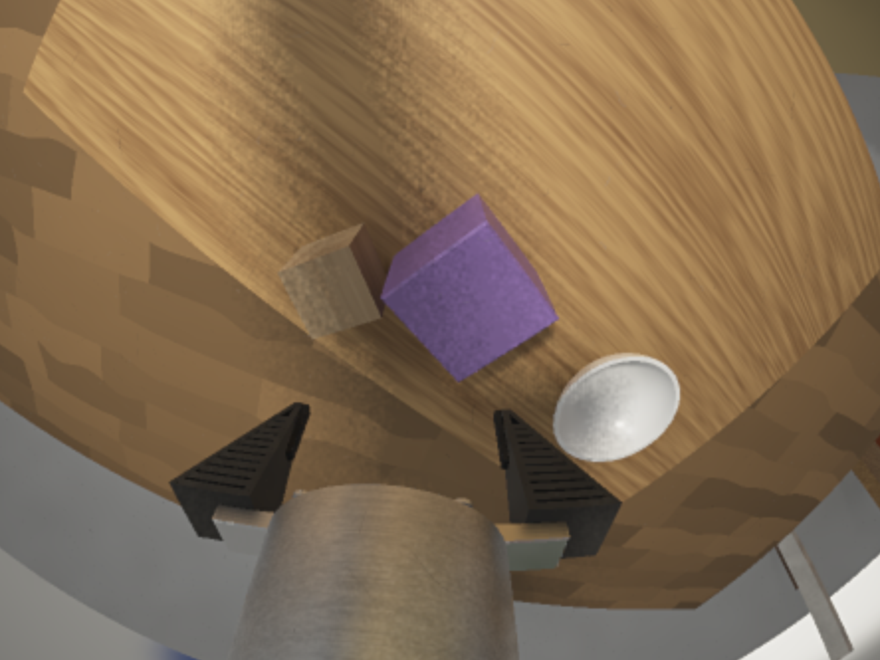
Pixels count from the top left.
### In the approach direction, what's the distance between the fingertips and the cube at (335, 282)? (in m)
Something like 0.081 meters.

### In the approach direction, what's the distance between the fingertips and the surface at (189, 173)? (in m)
Something like 0.124 meters.

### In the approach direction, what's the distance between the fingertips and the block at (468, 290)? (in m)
Something like 0.062 meters.

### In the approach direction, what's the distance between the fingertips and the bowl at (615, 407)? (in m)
Something like 0.114 meters.

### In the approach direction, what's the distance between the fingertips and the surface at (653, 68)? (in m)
Something like 0.117 meters.

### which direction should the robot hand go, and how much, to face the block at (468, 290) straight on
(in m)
Approximately 0.026 meters to the right and 0.018 meters up.

